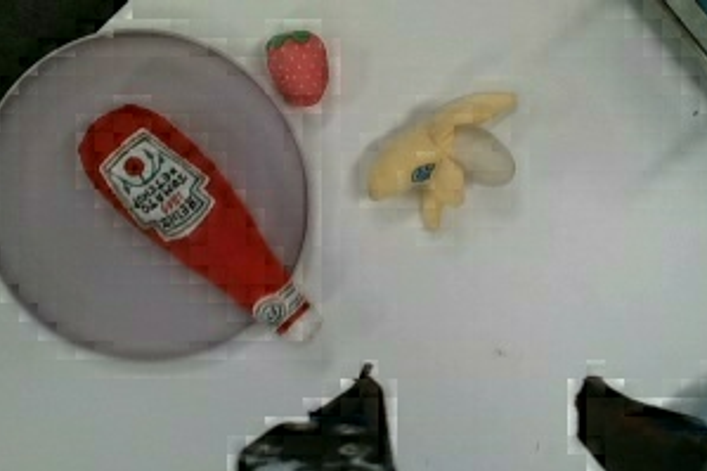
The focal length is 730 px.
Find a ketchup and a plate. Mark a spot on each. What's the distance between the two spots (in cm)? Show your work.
Ketchup: at (190, 214), depth: about 48.9 cm
Plate: at (55, 259), depth: about 53.6 cm
Gap in the image plane: about 11.2 cm
Depth gap = 53.6 - 48.9 = 4.7 cm
Distance = sqrt(gap in the image plane^2 + depth gap^2) = sqrt(11.2^2 + 4.7^2) = 12.1 cm
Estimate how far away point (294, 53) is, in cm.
51.6
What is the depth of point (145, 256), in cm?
54.7
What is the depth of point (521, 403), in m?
0.560
